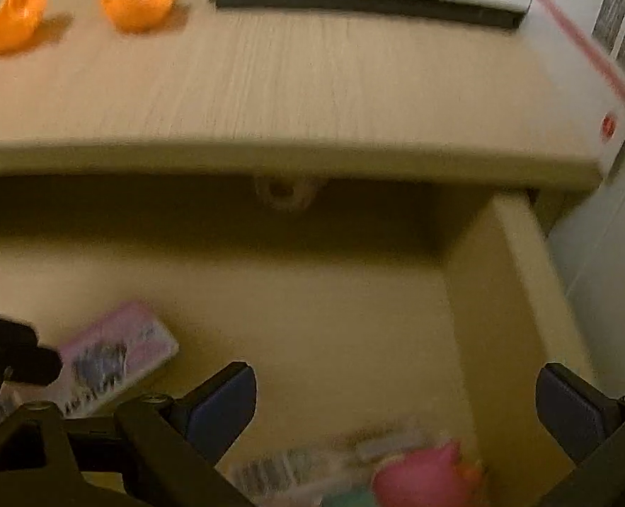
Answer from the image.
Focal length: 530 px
Does the gap between the lens and the spot at pixel column 202, row 32 exceed 64 cm? Yes or no? no
Does the gap between the lens and the spot at pixel column 156, row 484 exceed 4 cm? Yes or no? yes
Does the gap between the lens and the spot at pixel column 611, row 177 exceed 30 cm? Yes or no? no
Does the gap between the lens and the spot at pixel column 258, row 112 exceed 10 cm? Yes or no? yes
